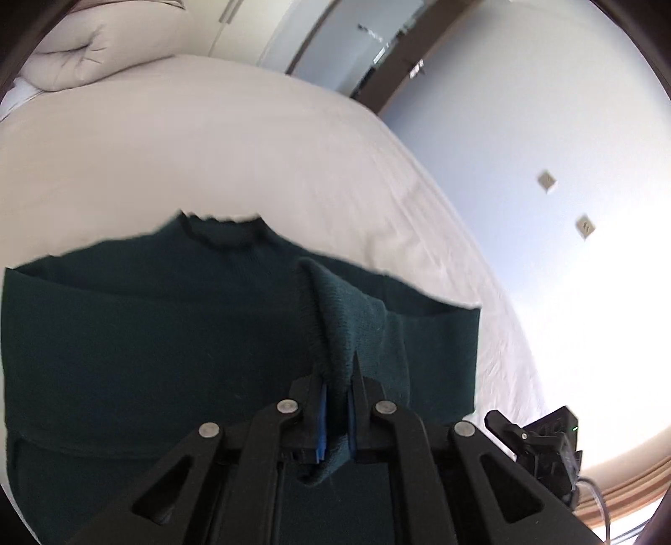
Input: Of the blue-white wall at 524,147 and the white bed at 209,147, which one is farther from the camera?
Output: blue-white wall
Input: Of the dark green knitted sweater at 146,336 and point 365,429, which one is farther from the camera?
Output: dark green knitted sweater at 146,336
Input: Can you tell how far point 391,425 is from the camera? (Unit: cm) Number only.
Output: 7.0
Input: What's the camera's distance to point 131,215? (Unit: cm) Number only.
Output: 18.9
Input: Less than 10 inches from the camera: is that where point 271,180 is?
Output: no
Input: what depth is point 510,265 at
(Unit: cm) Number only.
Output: 109.5
